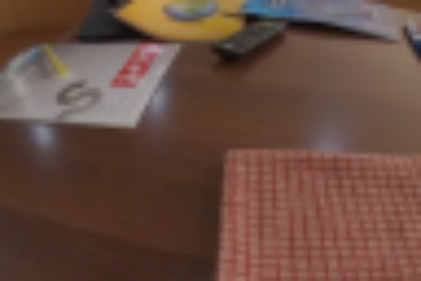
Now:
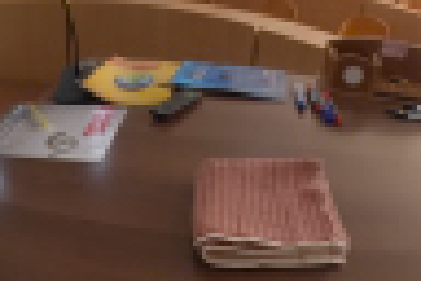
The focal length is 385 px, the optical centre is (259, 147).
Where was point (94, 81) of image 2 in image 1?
[135, 10]
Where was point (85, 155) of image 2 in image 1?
[110, 115]
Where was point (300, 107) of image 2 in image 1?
[418, 49]
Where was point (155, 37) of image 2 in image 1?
out of view
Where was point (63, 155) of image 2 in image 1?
[78, 116]
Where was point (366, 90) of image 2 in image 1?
out of view
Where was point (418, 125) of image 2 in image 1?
out of view
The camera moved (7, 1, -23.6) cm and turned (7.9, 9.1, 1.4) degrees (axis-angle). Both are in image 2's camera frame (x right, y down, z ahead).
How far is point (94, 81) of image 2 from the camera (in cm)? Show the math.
In image 1: (135, 10)
Lens distortion: too large to triangulate
Estimated depth ≈ 81.6 cm
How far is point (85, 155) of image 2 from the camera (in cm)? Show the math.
In image 1: (110, 115)
Lens distortion: too large to triangulate
Estimated depth ≈ 61.2 cm
